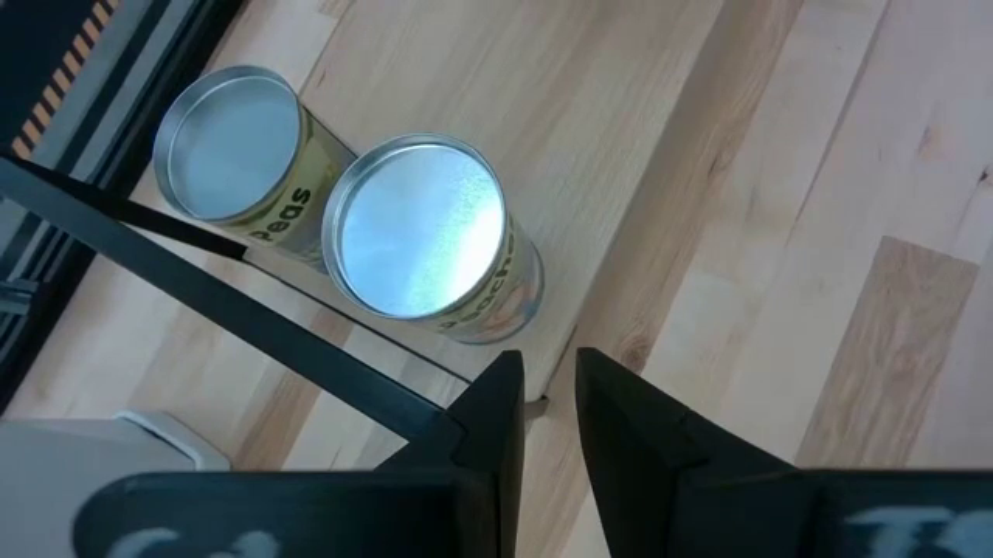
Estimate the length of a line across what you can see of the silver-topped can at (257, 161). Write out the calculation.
Actual size ≈ 6.3 cm
Edge pixels: (228, 231), (289, 85)
Size in pixels = √((289 − 228)² + (231 − 85)²) = 158 px
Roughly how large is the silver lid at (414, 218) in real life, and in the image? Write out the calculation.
Actual size ≈ 6.8 cm
Edge pixels: (414, 135), (414, 318)
Size in pixels = 318 − 135 = 183 px
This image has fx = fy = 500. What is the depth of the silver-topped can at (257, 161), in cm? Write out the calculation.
Depth = focal length × actual size ÷ size in pixels = 500 × 6.3 ÷ 158 = 19.9 cm
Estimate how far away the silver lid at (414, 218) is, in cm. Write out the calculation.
Depth = focal length × actual size ÷ size in pixels = 500 × 6.8 ÷ 183 = 18.6 cm
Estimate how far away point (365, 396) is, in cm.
12.4
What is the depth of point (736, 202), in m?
0.293
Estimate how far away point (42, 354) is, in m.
0.376
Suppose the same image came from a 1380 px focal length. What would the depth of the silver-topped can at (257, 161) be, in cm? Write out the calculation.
Depth = focal length × actual size ÷ size in pixels = 1380 × 6.3 ÷ 158 = 55.0 cm
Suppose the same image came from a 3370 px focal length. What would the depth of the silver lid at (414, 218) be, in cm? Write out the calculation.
Depth = focal length × actual size ÷ size in pixels = 3370 × 6.8 ÷ 183 = 125.2 cm
